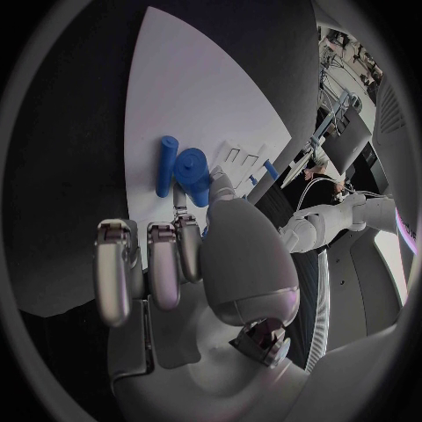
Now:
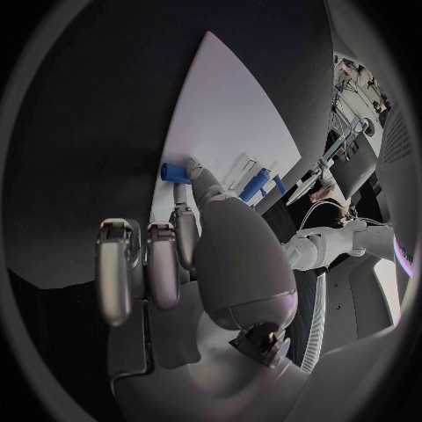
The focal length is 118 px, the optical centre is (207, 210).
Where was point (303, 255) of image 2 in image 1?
[302, 237]
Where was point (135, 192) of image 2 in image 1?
[108, 208]
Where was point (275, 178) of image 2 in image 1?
[265, 164]
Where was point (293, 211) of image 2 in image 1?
[288, 193]
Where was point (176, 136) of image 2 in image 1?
[135, 140]
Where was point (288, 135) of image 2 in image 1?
[275, 115]
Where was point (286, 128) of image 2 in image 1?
[271, 107]
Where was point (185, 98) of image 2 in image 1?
[136, 93]
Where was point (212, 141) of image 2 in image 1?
[181, 135]
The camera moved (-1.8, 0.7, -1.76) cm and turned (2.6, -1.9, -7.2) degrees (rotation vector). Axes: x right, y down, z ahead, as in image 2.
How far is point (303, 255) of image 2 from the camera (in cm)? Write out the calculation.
Match in image 1: (302, 237)
Lens distortion: too large to triangulate
Depth by eye ≈ 27.6 cm
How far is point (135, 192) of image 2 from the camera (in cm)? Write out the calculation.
Match in image 1: (108, 208)
Lens distortion: too large to triangulate
Depth by eye ≈ 11.7 cm
